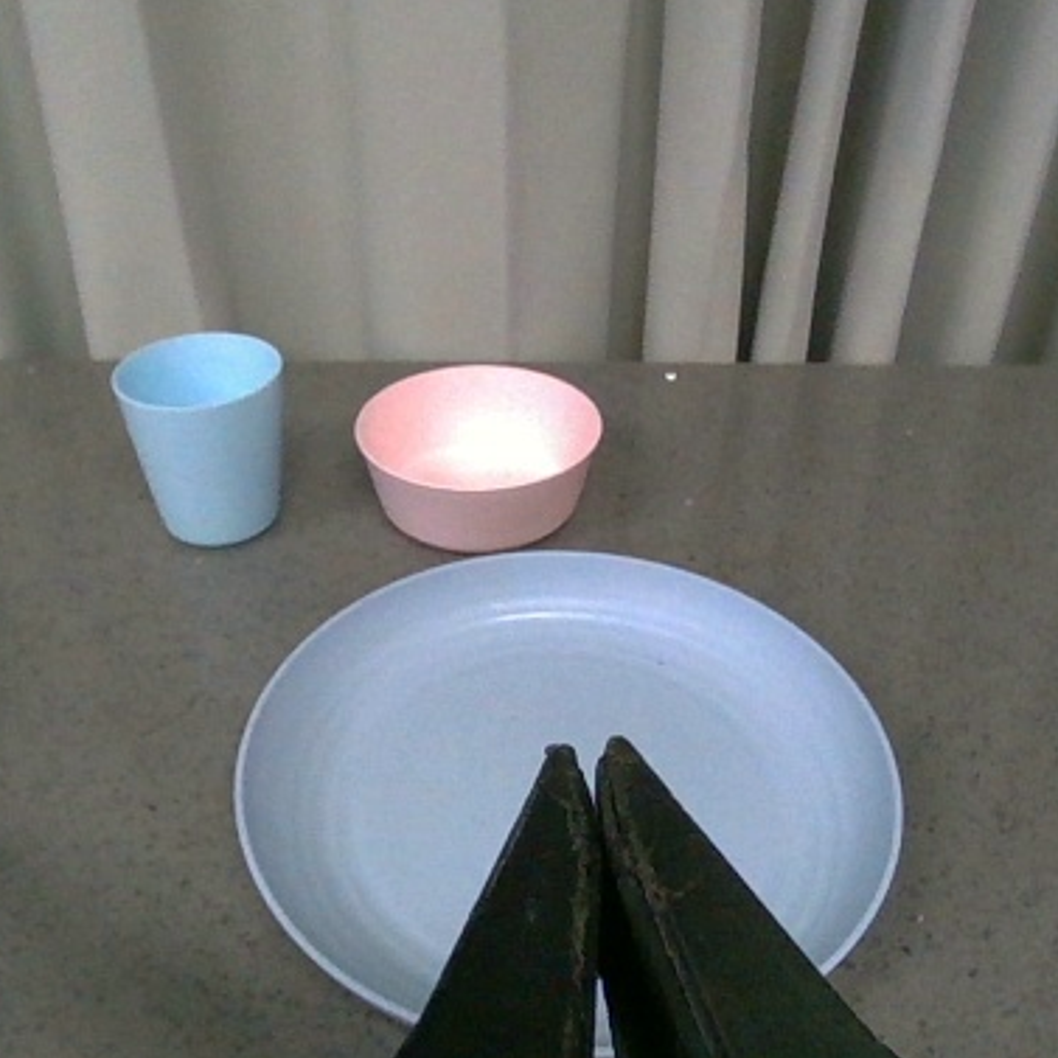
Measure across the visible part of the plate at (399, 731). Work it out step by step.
True size ≈ 22.4 cm
Edges: (236, 814), (885, 735)
Apparent size = √((885 − 236)² + (814 − 735)²) = 654 px
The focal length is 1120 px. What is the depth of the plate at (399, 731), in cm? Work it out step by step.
Distance from the camera = focal length × true size / apparent size = 1120 × 22.4 / 654 = 38.4 cm
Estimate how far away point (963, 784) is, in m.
0.414
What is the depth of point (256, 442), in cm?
51.8
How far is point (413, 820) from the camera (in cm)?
39.1
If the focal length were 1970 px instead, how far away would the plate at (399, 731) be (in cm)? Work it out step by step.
Distance from the camera = focal length × true size / apparent size = 1970 × 22.4 / 654 = 67.5 cm
